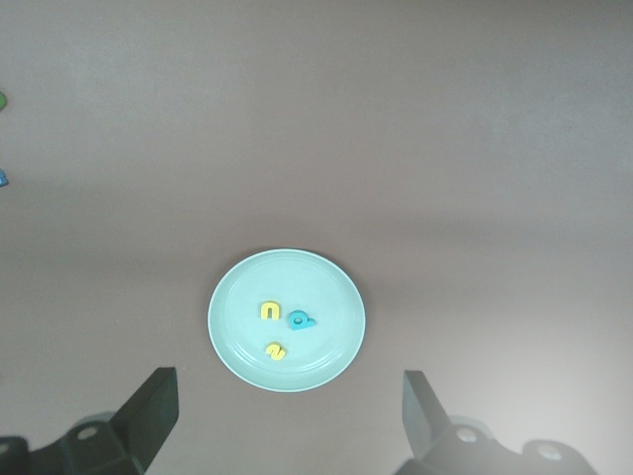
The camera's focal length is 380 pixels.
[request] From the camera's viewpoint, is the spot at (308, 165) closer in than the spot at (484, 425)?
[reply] yes
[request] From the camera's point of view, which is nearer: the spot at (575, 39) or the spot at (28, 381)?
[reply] The spot at (575, 39) is in front.
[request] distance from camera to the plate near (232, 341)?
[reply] Depth: 19.9 in.
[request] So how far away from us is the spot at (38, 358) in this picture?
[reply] Its depth is about 20.4 in.
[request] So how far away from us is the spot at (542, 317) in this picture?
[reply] It's 20.0 in away.
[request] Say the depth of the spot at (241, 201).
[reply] Looks like 18.4 in.
